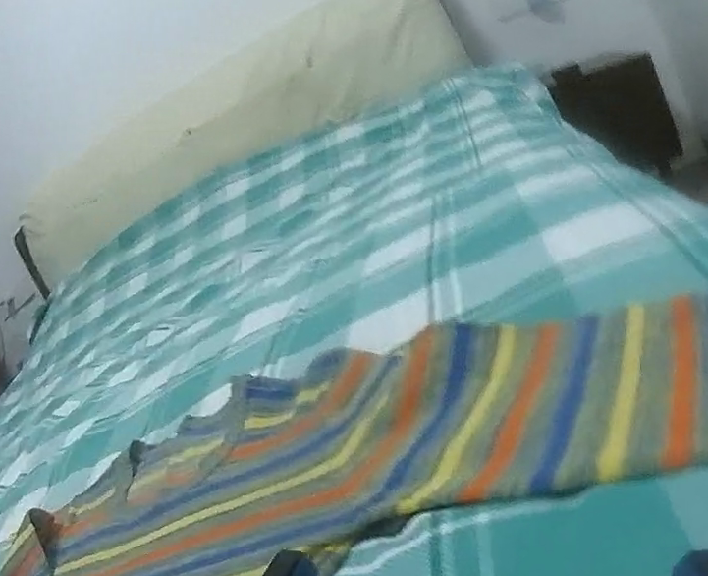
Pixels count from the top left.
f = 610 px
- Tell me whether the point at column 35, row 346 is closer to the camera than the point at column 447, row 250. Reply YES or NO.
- NO.
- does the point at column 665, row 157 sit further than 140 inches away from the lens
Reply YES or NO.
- NO.
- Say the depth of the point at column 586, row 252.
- The depth of the point at column 586, row 252 is 15.1 inches.
